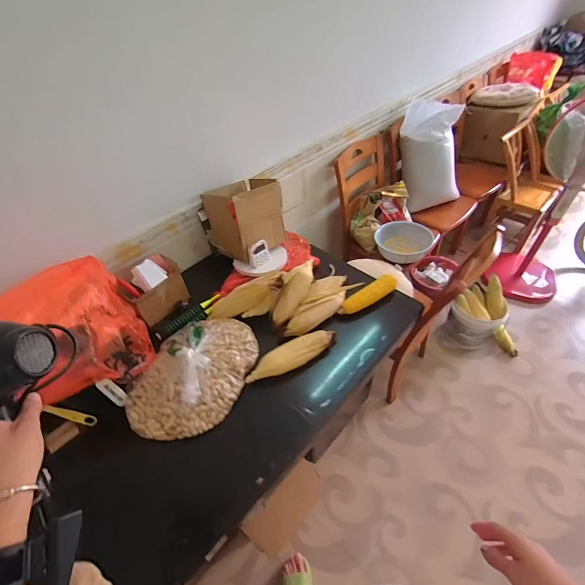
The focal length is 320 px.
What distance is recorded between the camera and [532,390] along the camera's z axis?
1470 millimetres

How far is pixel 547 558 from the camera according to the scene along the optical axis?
0.389 metres

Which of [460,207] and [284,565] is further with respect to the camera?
[460,207]

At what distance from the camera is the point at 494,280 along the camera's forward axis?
5.187 ft

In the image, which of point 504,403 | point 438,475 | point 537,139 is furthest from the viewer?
point 537,139

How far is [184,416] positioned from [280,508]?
70.8 centimetres

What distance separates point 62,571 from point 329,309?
77.2cm

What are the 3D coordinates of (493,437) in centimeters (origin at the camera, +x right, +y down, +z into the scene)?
(86.5, 62.4, 136.5)

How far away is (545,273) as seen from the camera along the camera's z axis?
2.033 m

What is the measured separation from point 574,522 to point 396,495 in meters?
0.627

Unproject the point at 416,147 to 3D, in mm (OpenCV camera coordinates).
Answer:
(649, -763, 1663)

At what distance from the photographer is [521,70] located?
6.891 ft

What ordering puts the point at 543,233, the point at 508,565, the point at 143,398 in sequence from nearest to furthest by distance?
the point at 508,565, the point at 143,398, the point at 543,233

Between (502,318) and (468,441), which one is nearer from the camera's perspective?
(468,441)

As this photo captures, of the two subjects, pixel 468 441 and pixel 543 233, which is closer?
pixel 468 441

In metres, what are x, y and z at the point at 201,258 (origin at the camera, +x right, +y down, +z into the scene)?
(-0.338, -0.127, 1.179)

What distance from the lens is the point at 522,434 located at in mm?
1362

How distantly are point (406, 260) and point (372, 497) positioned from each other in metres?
1.023

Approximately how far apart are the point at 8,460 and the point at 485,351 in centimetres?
176.2

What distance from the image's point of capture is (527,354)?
1.588 metres

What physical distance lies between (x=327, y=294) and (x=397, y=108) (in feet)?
3.885

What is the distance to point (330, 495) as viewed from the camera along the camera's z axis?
126.0 cm

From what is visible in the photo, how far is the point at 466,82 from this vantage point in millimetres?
2040
